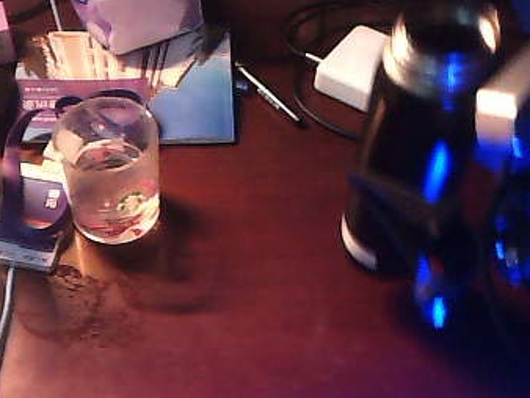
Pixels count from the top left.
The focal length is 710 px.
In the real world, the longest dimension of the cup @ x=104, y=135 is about 0.115m.
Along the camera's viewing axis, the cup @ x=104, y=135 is 0.530m out.
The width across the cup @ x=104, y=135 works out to 0.069m.
